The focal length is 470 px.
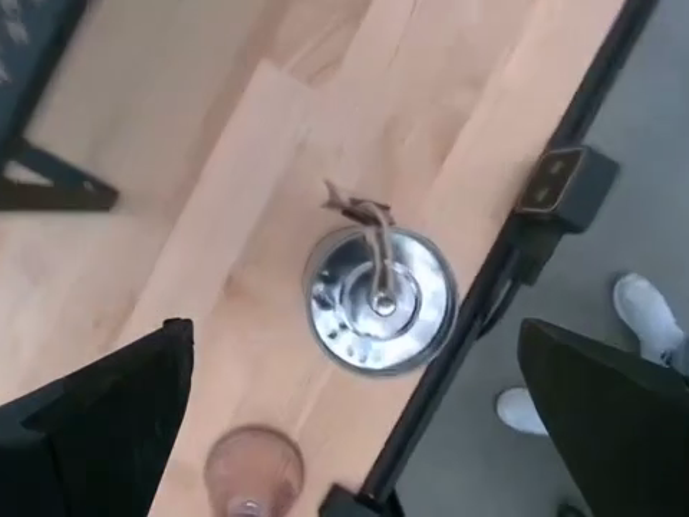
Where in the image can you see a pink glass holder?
[251,467]

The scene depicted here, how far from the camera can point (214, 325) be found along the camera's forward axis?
1.015 ft

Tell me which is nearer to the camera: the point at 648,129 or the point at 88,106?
the point at 88,106

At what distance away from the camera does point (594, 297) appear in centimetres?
119.6

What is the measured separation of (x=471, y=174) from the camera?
320 millimetres

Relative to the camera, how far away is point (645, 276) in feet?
3.942

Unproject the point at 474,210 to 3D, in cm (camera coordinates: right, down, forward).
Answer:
(8.8, -3.3, 32.3)

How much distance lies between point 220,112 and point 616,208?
1.161 meters

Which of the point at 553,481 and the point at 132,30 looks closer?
the point at 132,30

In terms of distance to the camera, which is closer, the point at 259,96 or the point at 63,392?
the point at 63,392

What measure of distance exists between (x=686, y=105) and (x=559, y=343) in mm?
1391

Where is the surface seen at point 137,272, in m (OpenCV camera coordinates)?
(-0.138, 0.009, 0.301)

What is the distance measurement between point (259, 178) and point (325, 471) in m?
0.209

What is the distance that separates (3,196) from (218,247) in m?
0.141

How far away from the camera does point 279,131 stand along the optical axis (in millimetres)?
304

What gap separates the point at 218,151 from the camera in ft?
0.989

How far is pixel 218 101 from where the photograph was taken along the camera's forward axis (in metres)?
0.299

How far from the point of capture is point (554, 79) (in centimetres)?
32.2
